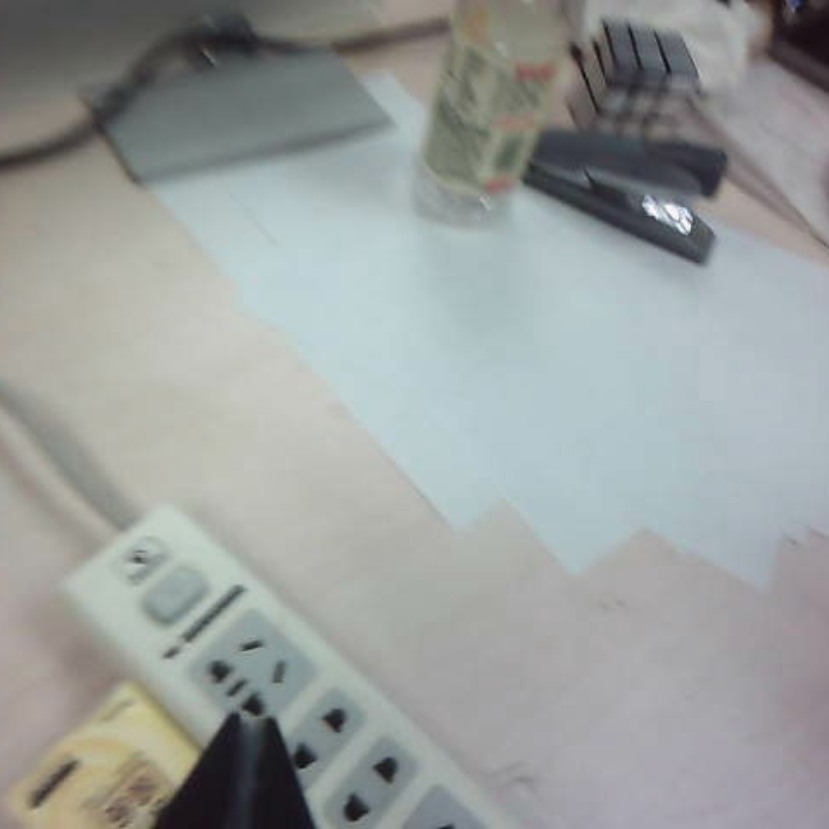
Q1. Does the left side of the frame lie nearer to the power strip at 196,626 than the right side does?
A. no
B. yes
A1. B

Q2. Would someone who claims the grey button at 180,591 lies right of the image centre be mistaken?
A. yes
B. no
A2. A

Q3. If the robot kept only the right half of the image, would the grey button at 180,591 still be visible?
A. yes
B. no
A3. B

